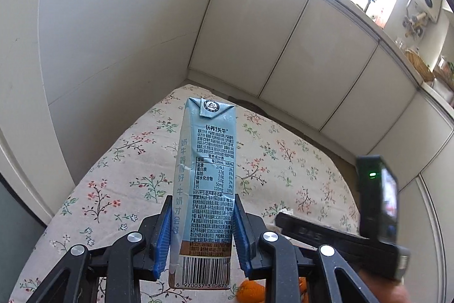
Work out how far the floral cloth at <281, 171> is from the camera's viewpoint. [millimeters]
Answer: It's 341 mm away.
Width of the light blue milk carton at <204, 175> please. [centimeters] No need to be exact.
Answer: About 3 cm.
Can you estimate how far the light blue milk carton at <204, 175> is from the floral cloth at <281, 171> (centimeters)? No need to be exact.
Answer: ~28 cm
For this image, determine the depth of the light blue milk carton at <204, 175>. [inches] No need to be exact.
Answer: The camera is 4 in from the light blue milk carton at <204, 175>.
